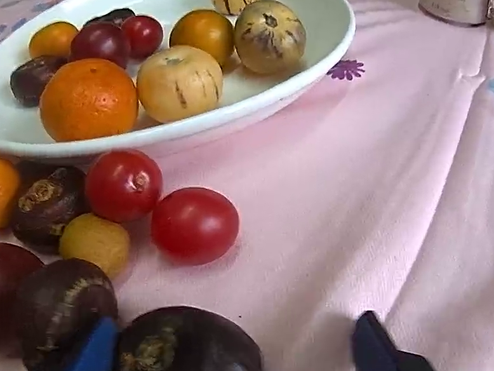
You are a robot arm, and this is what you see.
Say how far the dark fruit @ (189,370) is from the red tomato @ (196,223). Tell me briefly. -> The distance of the dark fruit @ (189,370) from the red tomato @ (196,223) is about 5.1 cm.
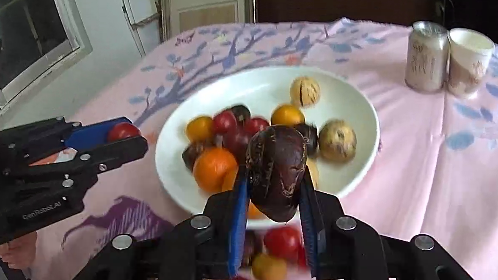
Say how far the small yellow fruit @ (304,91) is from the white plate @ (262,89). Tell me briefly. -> The distance of the small yellow fruit @ (304,91) from the white plate @ (262,89) is about 7.7 cm.
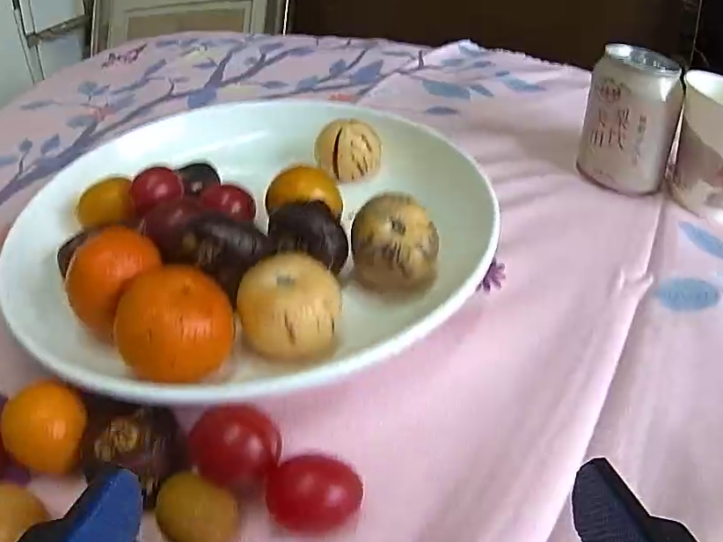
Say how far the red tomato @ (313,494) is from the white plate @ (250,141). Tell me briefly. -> The distance of the red tomato @ (313,494) from the white plate @ (250,141) is about 26.4 cm.
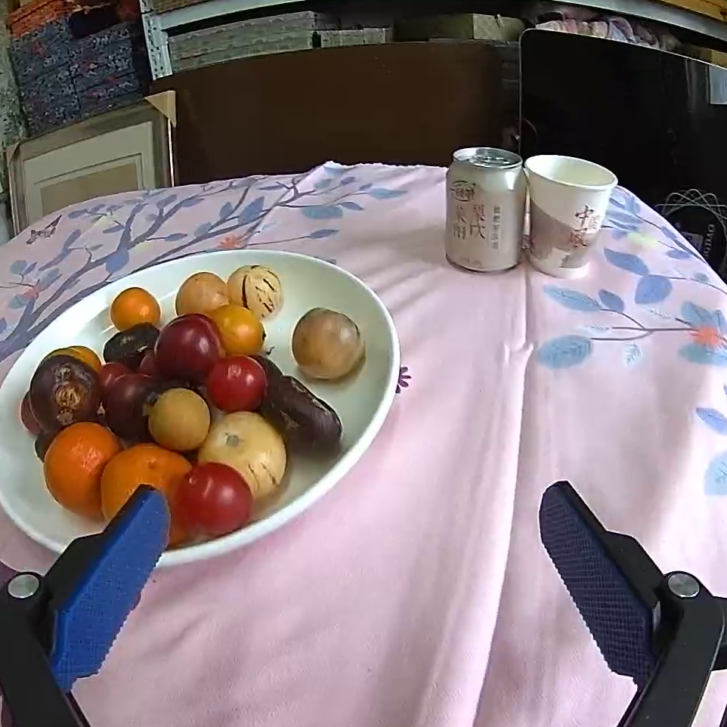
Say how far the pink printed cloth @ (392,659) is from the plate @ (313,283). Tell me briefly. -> The distance of the pink printed cloth @ (392,659) from the plate @ (313,283) is about 24.1 cm.
